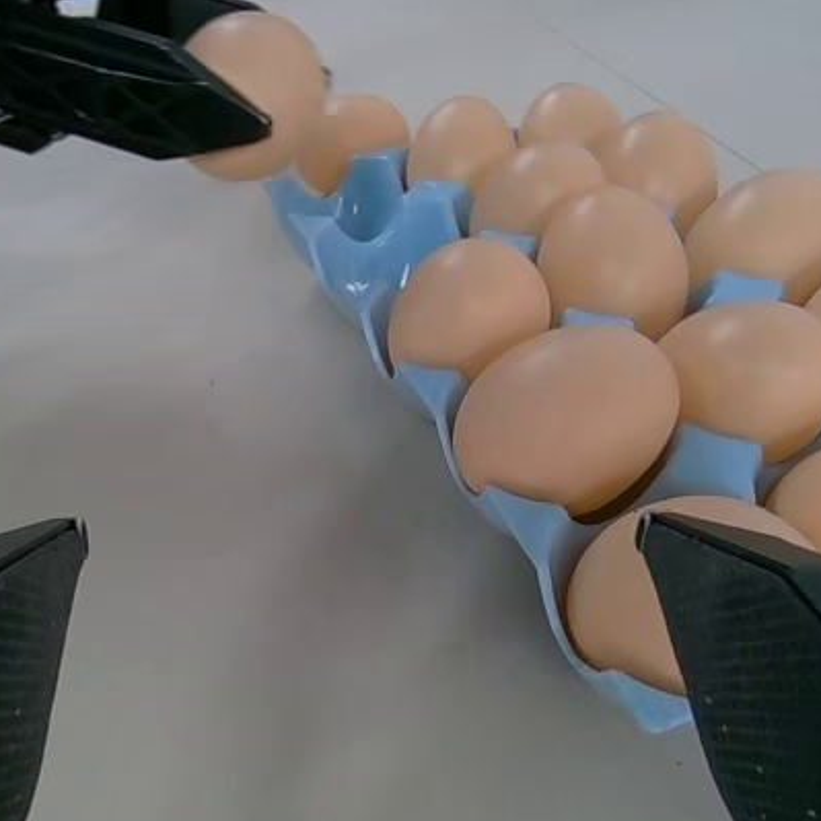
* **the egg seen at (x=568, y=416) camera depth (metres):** 0.17
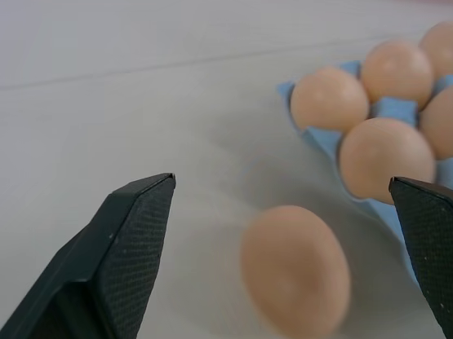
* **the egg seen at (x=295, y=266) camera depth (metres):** 0.11
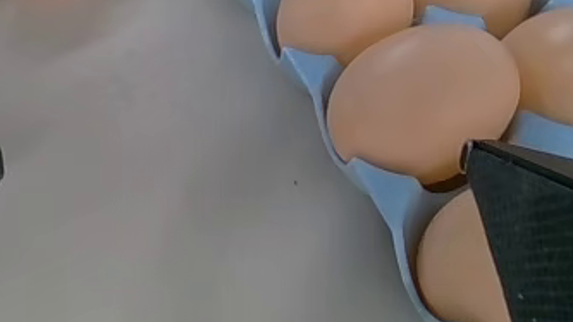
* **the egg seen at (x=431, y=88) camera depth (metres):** 0.17
